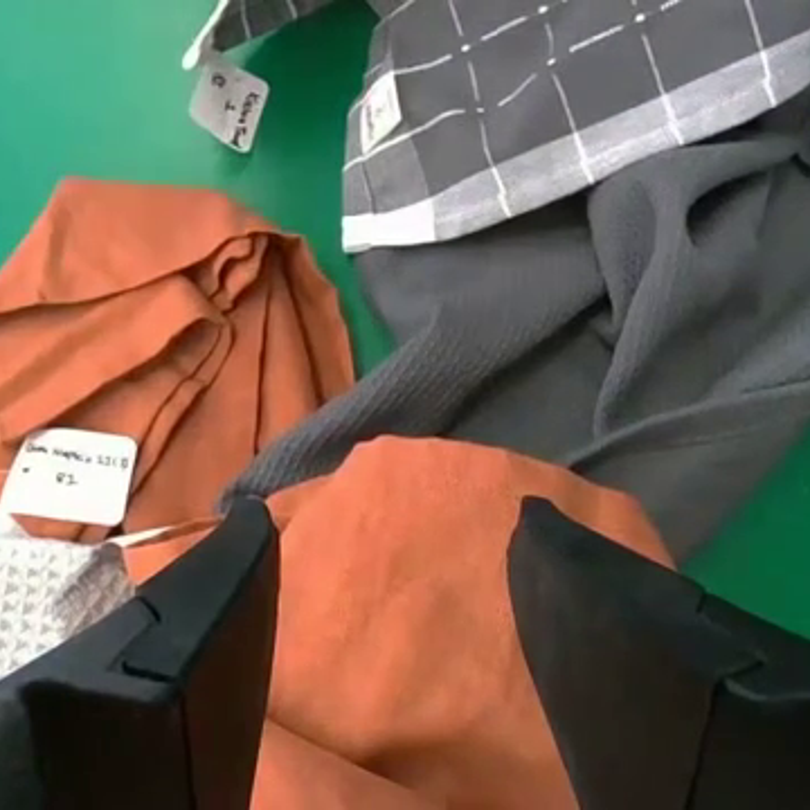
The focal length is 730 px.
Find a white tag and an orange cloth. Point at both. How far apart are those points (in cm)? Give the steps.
White tag: pixel (70, 475), depth ≈ 28.5 cm
Orange cloth: pixel (149, 329), depth ≈ 29.4 cm
Difference in the image plane ≈ 6.5 cm
Depth difference = 29.4 - 28.5 = 0.9 cm
Total distance = √(difference in the image plane² + depth difference²) = √(6.5² + 0.9²) = 6.6 cm
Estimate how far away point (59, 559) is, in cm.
27.0
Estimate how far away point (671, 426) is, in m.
0.246
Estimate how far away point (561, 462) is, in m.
0.255
